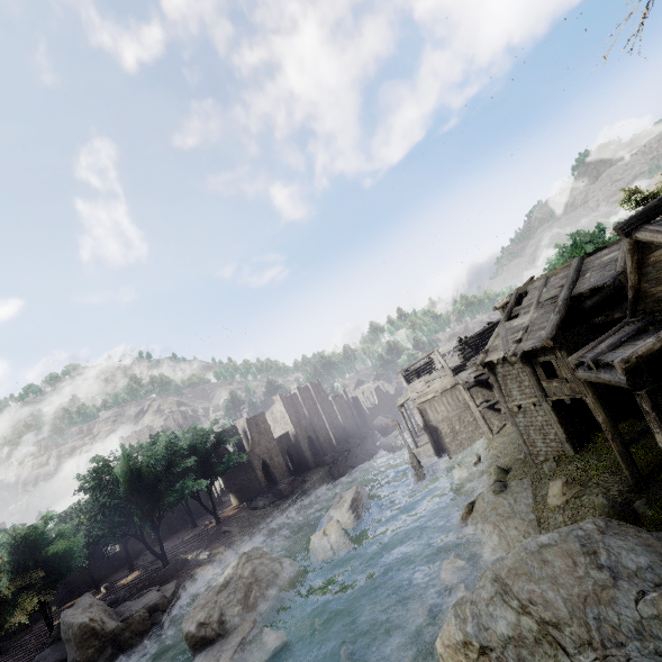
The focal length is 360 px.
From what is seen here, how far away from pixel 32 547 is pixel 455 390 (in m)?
36.3

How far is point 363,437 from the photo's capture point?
6924 centimetres

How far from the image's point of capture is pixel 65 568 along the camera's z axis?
86.1 feet

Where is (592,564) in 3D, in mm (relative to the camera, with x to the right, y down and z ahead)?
(6021, 5396, 8314)

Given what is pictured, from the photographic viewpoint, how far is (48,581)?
84.4 ft

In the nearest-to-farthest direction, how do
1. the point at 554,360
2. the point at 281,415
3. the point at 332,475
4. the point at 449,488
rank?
the point at 554,360 → the point at 449,488 → the point at 332,475 → the point at 281,415

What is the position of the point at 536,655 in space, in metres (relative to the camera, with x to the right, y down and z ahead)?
(4.30, 6.81, 7.58)

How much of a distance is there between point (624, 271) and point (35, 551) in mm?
40234

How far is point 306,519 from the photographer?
36.7 metres

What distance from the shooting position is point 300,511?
3943cm

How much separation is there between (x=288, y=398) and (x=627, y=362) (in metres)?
53.3

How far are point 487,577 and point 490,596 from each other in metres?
0.53

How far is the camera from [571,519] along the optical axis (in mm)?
13803

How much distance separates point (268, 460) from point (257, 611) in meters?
30.0

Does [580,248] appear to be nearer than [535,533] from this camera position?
No

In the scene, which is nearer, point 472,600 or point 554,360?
point 472,600

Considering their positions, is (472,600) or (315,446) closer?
(472,600)

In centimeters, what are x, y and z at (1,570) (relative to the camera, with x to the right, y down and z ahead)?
(-2065, 1506, 2270)

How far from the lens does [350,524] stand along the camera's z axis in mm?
29890

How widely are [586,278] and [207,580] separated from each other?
34636 millimetres

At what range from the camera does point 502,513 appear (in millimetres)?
17443

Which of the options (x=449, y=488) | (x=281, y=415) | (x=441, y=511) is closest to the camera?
(x=441, y=511)

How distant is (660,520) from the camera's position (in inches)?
436
